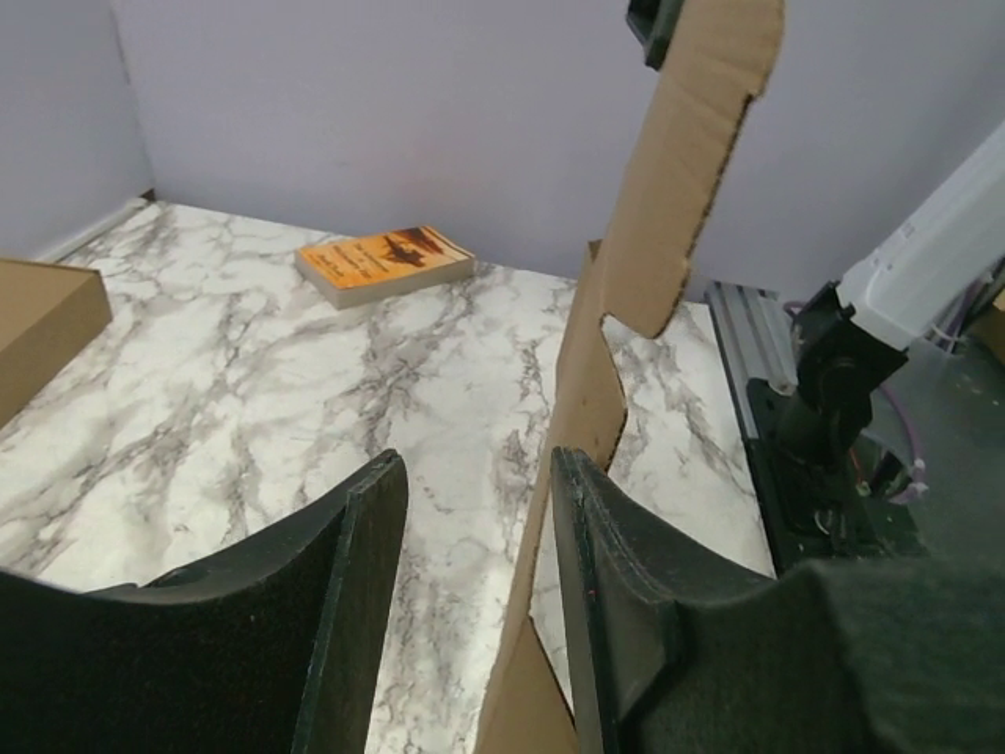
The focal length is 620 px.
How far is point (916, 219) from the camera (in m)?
0.433
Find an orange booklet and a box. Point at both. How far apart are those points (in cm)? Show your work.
Orange booklet: pixel (357, 270), depth ~ 66.5 cm
Box: pixel (54, 307), depth ~ 49.4 cm
Difference in the image plane ~ 21.4 cm
Depth difference = 66.5 - 49.4 = 17.1 cm
Total distance = sqrt(difference in the image plane**2 + depth difference**2) = sqrt(21.4**2 + 17.1**2) = 27.4 cm
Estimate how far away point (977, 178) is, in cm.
39.5
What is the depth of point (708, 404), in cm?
60.3
